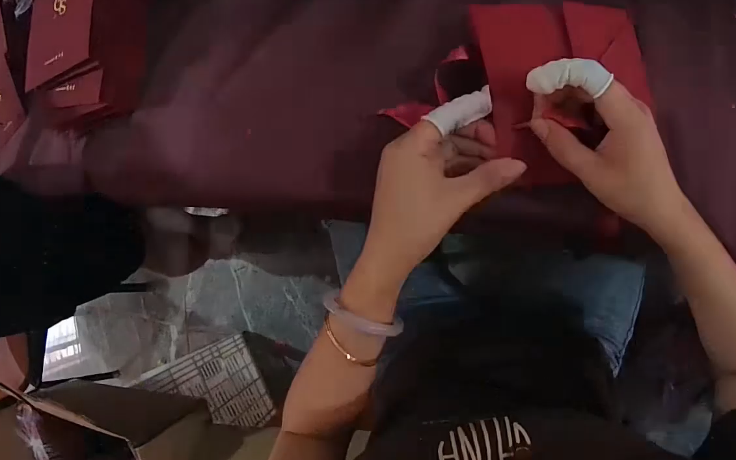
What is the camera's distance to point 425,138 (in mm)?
251

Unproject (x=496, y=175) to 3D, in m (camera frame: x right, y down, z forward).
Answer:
(0.084, -0.038, 0.254)

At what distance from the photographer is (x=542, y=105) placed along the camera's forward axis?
0.24m

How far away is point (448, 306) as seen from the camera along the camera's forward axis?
507 millimetres

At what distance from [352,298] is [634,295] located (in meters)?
0.44

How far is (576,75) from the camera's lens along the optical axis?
0.644 feet

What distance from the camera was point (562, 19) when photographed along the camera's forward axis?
0.800 feet

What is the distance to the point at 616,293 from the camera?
476mm

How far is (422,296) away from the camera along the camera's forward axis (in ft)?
1.72

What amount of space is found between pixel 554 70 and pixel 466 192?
0.327 feet

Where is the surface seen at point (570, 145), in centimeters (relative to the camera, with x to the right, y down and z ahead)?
(12.6, -5.6, 22.5)

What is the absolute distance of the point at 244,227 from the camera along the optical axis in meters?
1.09

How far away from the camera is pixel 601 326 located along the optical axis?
46.5 centimetres

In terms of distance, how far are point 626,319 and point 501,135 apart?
0.39 meters

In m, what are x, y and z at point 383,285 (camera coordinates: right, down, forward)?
(0.011, 0.039, 0.277)
